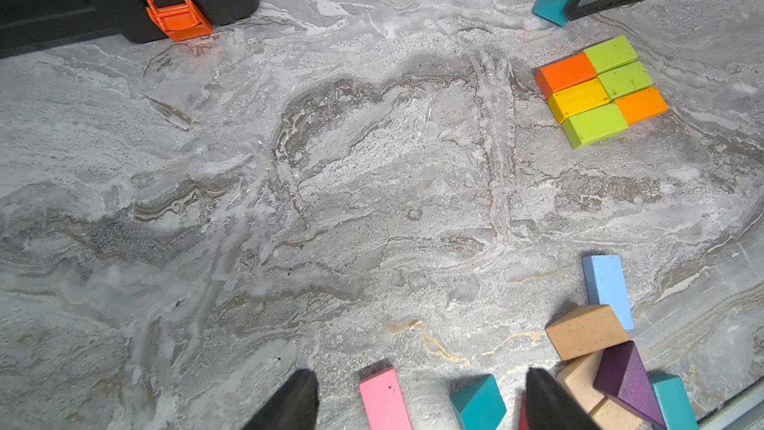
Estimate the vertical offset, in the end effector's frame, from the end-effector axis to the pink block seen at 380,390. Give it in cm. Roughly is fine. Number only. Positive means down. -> 14
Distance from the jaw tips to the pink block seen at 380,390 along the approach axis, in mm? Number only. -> 94
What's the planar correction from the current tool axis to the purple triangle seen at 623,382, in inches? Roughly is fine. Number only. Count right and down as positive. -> (6, 5)
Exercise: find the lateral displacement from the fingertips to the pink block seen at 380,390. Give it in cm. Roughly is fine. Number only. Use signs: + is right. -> -3
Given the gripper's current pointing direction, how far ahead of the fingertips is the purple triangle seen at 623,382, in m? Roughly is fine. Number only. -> 0.09
